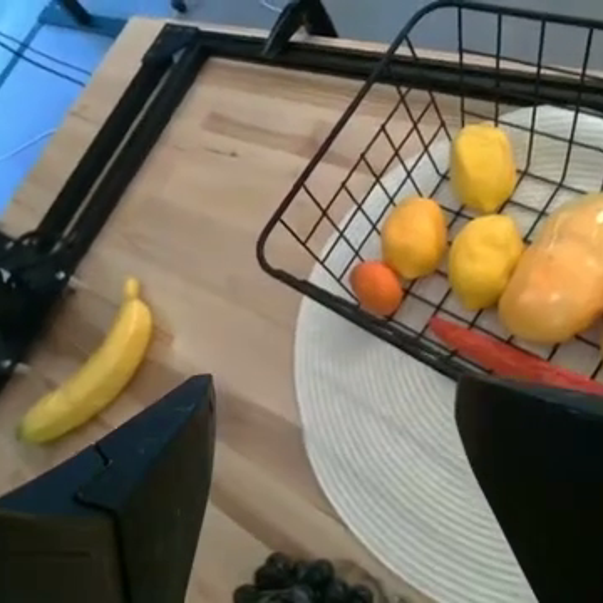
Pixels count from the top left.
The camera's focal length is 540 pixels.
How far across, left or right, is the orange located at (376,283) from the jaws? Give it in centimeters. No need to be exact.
right: 5 centimeters
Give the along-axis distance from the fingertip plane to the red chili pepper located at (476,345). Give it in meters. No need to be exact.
0.25 meters
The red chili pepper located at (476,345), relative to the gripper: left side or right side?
right
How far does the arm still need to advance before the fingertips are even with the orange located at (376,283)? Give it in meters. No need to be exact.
0.29 meters
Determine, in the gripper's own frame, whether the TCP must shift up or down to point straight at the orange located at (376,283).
down
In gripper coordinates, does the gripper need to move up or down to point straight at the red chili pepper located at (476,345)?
down
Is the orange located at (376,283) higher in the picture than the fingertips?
yes
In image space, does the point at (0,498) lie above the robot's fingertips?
no
